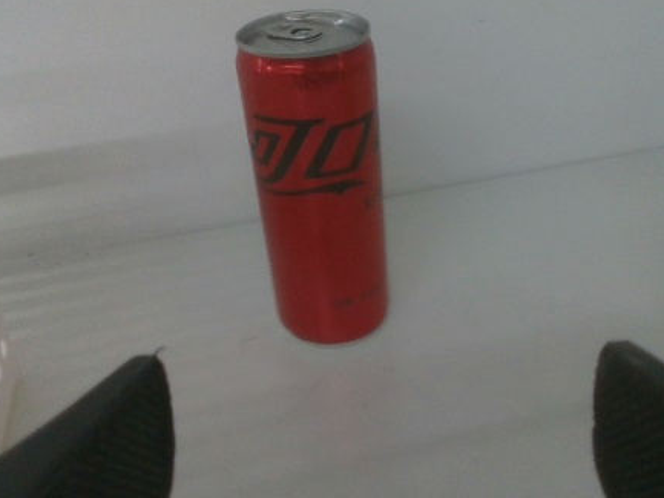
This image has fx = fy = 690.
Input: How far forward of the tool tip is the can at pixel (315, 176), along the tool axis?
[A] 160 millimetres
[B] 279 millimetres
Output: [A] 160 millimetres
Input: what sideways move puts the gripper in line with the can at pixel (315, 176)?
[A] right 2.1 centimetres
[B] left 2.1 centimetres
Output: [B] left 2.1 centimetres
